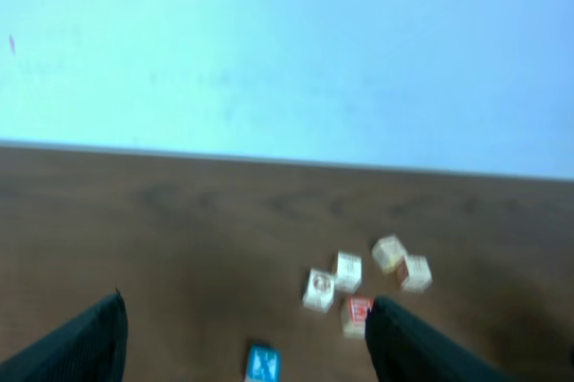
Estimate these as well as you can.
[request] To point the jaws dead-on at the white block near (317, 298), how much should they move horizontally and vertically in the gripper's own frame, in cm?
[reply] The gripper should go 8.2 cm to the right and 22.1 cm down.
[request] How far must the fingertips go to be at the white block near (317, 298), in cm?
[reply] Around 33.6 cm, I'd say.
